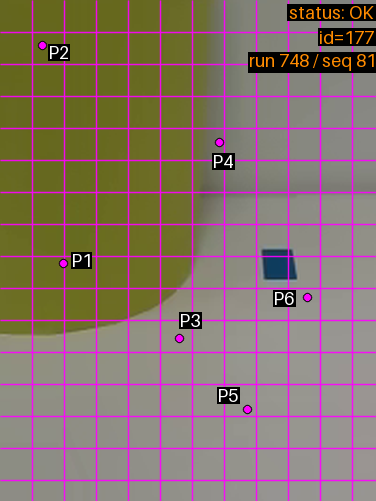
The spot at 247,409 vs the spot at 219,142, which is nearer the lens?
the spot at 247,409

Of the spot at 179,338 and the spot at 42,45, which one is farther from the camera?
the spot at 179,338

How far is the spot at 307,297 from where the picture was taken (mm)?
403 millimetres

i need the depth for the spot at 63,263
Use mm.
358 millimetres

